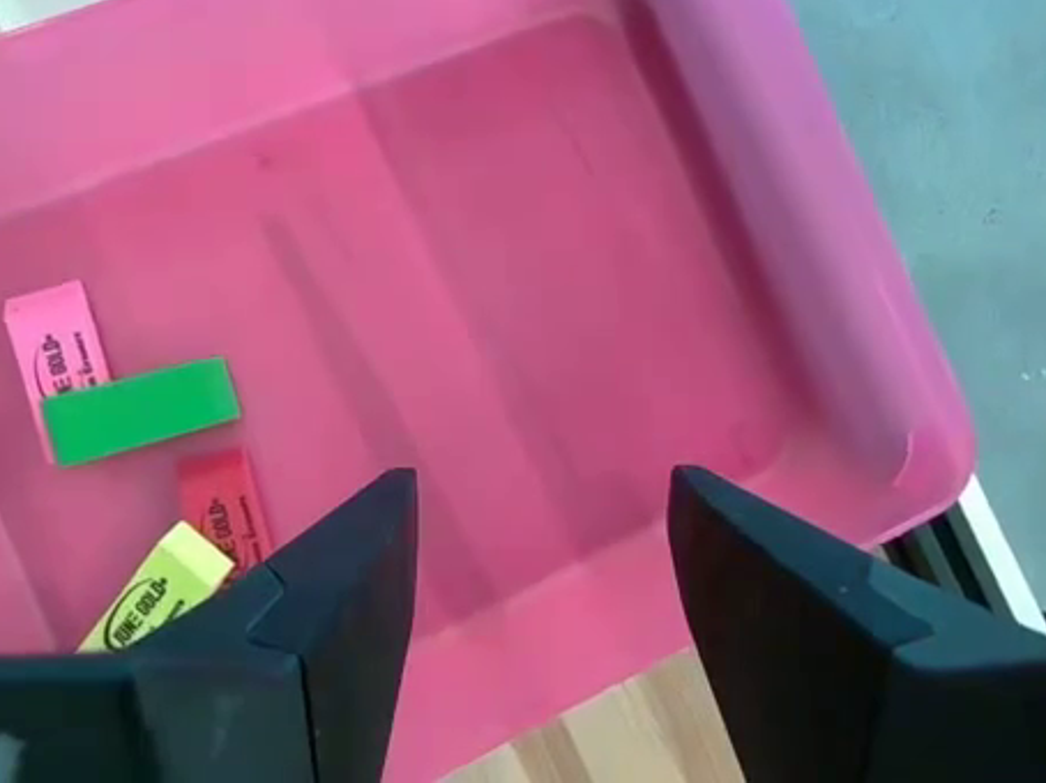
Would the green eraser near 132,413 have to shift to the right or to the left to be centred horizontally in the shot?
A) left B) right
B

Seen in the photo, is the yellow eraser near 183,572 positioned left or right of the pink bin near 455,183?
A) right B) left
B

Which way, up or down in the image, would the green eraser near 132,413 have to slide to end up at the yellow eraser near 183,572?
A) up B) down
B

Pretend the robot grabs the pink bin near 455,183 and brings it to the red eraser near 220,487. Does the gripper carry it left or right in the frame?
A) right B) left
B

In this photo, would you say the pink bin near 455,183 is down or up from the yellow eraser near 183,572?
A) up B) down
A

